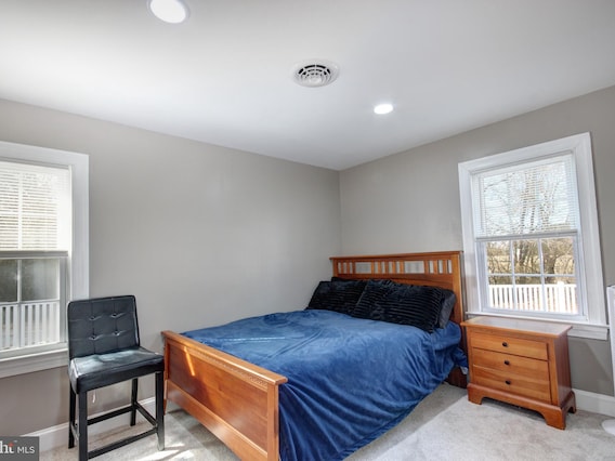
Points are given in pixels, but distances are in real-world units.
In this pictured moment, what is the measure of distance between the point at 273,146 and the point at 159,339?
83.2 inches

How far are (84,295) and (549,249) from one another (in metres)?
3.69

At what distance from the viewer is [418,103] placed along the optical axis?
2689 millimetres

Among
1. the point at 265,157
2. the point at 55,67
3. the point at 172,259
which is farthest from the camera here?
the point at 265,157

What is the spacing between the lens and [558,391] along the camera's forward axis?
95.2 inches

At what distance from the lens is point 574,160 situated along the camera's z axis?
2714mm

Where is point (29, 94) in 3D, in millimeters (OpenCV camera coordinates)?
(-1874, -918, 2376)

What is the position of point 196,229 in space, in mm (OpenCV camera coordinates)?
(-1041, -6, 3291)

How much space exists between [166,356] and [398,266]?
2.45 metres

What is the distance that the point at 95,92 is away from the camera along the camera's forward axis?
7.79 ft

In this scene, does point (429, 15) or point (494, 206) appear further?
point (494, 206)

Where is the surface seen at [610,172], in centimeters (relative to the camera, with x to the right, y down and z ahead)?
(223, -43, 255)

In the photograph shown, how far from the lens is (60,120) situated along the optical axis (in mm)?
2631

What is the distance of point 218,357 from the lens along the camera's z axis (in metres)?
2.17

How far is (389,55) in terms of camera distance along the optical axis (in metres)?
2.02

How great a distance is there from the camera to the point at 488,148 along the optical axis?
3.20 metres

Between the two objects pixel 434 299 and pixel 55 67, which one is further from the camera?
pixel 434 299

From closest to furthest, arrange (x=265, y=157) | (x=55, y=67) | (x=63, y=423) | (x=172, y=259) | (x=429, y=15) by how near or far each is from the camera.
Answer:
(x=429, y=15) < (x=55, y=67) < (x=63, y=423) < (x=172, y=259) < (x=265, y=157)

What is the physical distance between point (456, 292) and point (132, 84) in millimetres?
3150

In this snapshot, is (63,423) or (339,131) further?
(339,131)

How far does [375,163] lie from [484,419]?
9.16 feet

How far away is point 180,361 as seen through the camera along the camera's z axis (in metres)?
2.70

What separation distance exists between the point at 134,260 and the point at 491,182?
3.23m
